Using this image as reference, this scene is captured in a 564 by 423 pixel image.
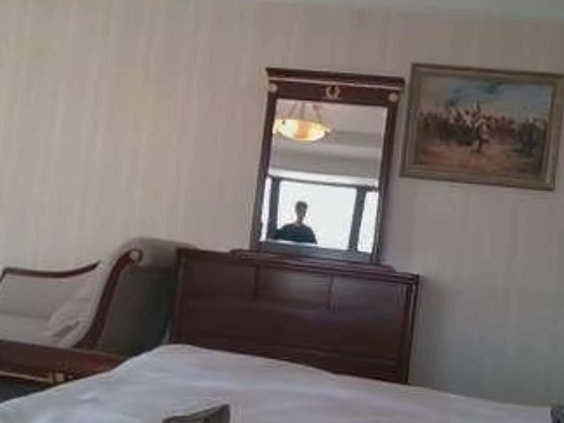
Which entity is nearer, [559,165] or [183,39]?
[559,165]

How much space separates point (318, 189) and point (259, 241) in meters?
0.421

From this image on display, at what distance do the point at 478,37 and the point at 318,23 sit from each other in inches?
33.94

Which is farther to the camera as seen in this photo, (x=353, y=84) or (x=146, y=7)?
(x=146, y=7)

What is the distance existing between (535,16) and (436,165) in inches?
36.91

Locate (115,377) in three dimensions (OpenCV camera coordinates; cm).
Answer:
(-32.0, 32.4, 134.5)

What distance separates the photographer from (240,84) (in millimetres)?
3844

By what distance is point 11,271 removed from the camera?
3.958m

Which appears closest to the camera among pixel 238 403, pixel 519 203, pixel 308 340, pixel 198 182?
pixel 238 403

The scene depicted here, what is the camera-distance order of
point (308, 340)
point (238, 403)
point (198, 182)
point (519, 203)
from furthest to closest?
1. point (198, 182)
2. point (519, 203)
3. point (308, 340)
4. point (238, 403)

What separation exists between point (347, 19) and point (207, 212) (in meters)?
1.295

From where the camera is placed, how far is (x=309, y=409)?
3.653 feet

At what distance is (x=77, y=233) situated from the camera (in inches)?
156.52

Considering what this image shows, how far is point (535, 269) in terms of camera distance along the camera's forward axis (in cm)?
338.7

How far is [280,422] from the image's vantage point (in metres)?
1.045

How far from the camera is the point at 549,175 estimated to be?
341.1cm

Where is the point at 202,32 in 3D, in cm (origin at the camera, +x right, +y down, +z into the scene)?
(-42.8, -99.0, 392.4)

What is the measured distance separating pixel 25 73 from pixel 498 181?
2.744 metres

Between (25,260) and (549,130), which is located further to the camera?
(25,260)

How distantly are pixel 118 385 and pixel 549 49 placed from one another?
119.14 inches

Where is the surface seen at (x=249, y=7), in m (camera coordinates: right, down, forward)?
(-0.168, -1.117, 3.875)

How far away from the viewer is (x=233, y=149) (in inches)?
150.26

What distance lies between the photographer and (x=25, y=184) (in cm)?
407.7
